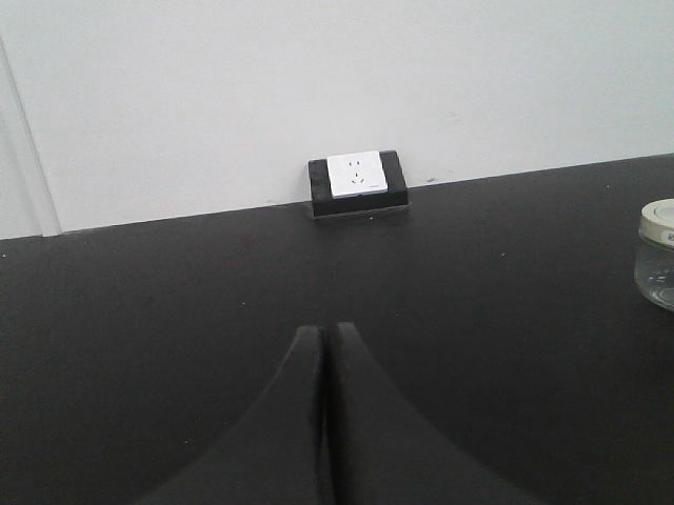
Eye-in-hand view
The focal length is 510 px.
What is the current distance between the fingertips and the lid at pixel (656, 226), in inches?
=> 15.9 inches.
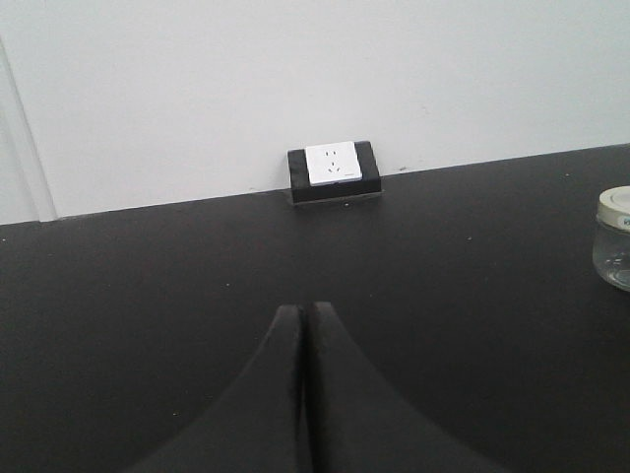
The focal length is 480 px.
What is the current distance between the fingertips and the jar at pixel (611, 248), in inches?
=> 16.3 inches.
